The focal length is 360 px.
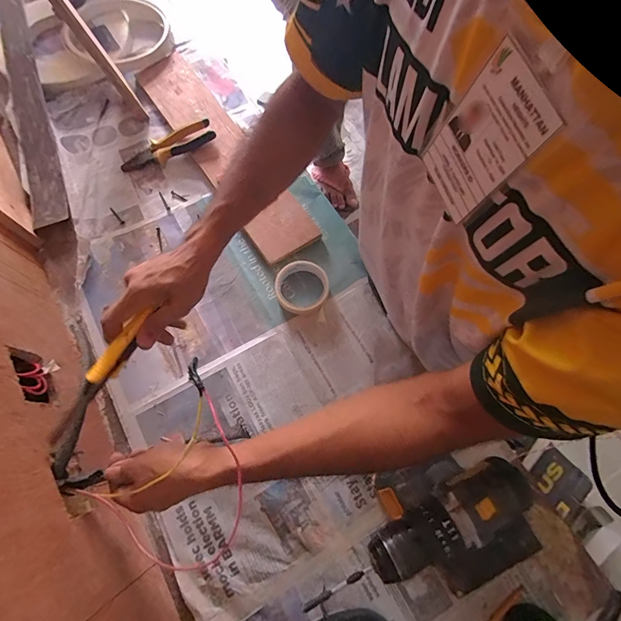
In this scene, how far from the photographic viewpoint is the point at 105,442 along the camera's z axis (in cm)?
52.8

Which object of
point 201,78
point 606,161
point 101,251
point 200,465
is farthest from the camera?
point 201,78

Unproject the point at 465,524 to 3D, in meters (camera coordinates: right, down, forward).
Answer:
(0.136, 0.188, 0.314)

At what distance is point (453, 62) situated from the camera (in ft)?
0.68

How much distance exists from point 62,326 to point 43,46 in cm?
69.7

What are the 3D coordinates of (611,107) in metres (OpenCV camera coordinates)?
(0.125, -0.084, 0.148)

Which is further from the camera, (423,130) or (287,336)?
(287,336)

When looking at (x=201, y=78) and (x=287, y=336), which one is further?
(x=201, y=78)

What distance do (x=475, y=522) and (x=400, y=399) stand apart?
0.12m

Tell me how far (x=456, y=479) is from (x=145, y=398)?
1.479 ft

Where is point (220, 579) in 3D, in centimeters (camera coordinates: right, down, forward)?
(-12.0, 35.8, 47.6)

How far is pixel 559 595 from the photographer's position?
1.544 feet

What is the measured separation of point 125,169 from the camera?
2.298 ft

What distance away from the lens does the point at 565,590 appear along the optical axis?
0.47 meters

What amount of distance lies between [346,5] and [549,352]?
317mm

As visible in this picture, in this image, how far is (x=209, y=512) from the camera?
0.51 meters

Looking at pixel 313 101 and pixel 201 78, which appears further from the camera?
pixel 201 78

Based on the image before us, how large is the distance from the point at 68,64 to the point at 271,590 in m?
1.07

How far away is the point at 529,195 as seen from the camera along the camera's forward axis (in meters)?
0.19

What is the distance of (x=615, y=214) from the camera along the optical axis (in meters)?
0.16

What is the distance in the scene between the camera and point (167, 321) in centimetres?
42.5

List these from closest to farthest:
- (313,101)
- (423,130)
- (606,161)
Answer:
(606,161) < (423,130) < (313,101)

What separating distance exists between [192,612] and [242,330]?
0.38m
